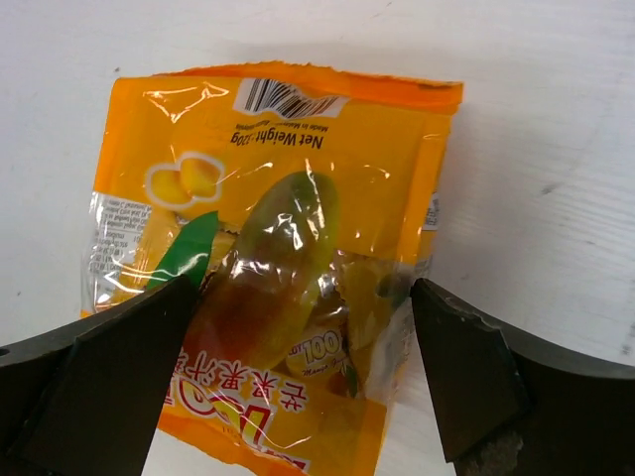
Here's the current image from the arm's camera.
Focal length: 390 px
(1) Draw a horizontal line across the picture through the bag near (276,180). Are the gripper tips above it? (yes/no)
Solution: no
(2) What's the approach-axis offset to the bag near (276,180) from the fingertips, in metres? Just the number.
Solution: 0.018
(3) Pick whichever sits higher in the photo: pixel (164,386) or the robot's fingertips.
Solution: the robot's fingertips
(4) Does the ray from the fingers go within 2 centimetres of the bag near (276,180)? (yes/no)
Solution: no
